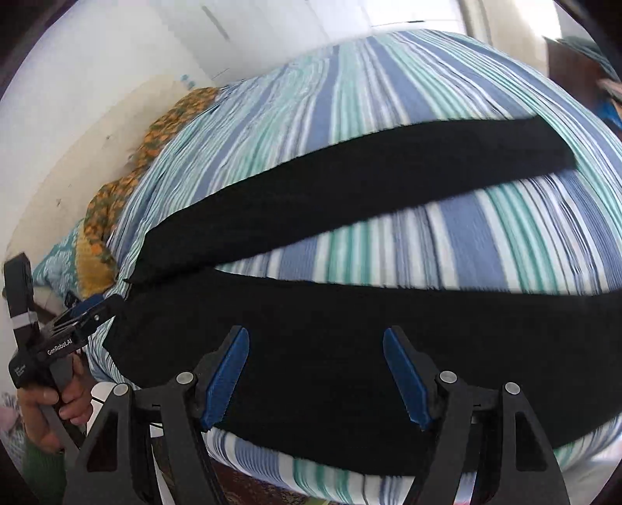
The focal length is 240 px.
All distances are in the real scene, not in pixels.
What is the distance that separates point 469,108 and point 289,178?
0.38 metres

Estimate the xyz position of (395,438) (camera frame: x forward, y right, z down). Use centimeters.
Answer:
(14.2, 6.3, 13.4)

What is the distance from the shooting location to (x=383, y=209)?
11.05 inches

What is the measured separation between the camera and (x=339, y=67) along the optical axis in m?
0.69

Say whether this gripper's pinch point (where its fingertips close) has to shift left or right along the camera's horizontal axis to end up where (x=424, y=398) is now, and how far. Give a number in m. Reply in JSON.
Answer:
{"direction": "right", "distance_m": 0.036}

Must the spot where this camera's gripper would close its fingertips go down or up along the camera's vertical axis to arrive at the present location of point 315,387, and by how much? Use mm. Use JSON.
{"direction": "down", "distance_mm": 72}

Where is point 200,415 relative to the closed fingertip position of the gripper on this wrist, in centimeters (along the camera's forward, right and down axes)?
(-7.0, -3.7, 1.1)

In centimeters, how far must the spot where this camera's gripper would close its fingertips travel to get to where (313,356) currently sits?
9.8

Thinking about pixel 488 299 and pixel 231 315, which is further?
pixel 231 315

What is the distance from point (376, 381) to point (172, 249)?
1.482 ft

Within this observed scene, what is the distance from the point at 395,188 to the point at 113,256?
0.87 meters

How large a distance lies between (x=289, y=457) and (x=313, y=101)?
2.445ft

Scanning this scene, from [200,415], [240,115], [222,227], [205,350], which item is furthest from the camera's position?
[240,115]

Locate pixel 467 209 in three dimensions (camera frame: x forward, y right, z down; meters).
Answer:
(0.235, 0.181, -0.067)

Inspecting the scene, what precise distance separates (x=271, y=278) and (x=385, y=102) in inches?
17.31

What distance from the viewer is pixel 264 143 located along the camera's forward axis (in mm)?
522

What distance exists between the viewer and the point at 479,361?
0.494 ft

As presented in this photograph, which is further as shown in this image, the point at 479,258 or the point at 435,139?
the point at 435,139

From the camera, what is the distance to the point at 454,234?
9.04 inches

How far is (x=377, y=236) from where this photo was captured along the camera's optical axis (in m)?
0.27

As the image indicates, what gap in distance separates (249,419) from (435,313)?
0.21 metres

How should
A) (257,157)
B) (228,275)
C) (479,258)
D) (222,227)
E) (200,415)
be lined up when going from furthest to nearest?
1. (257,157)
2. (222,227)
3. (228,275)
4. (479,258)
5. (200,415)

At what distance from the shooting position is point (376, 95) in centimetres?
44.4

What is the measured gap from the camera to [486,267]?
7.75 inches

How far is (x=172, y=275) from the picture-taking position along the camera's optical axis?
394mm

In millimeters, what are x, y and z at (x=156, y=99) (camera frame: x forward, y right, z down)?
(996, -1014, -1074)

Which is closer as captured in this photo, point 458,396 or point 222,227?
point 458,396
